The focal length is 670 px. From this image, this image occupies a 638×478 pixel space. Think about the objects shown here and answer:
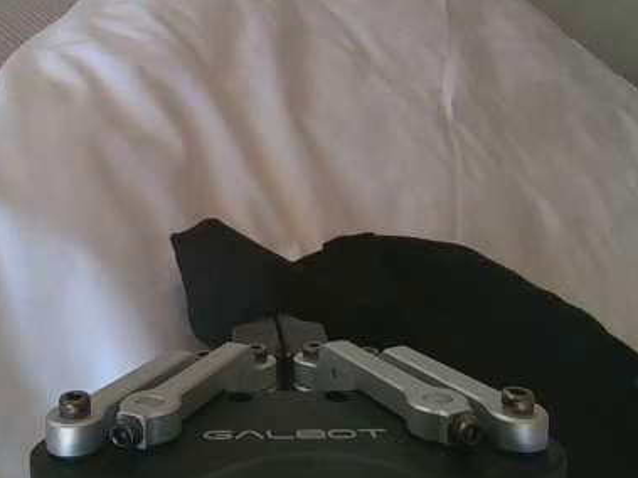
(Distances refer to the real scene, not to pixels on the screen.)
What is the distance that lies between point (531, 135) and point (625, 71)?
3093 mm

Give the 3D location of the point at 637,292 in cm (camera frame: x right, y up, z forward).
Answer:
(28.8, -4.6, 64.8)

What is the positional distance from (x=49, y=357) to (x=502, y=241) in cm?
37.7

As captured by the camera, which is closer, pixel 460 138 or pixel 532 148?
pixel 460 138

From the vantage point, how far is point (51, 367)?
23.2cm

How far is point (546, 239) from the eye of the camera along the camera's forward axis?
599 millimetres

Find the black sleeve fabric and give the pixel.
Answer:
(489, 308)

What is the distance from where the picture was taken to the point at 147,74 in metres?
0.398

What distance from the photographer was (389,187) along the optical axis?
0.482 m

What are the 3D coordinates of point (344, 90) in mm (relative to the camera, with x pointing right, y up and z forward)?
(21, 126, 558)

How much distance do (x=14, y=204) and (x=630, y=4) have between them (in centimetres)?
361.5

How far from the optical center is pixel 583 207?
2.352 ft

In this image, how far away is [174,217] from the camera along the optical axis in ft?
1.041

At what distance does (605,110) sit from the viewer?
1.093m

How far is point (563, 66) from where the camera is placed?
108.8cm

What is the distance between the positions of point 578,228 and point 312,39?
310 millimetres

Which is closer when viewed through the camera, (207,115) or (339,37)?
(207,115)

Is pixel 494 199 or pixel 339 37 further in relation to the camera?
pixel 339 37
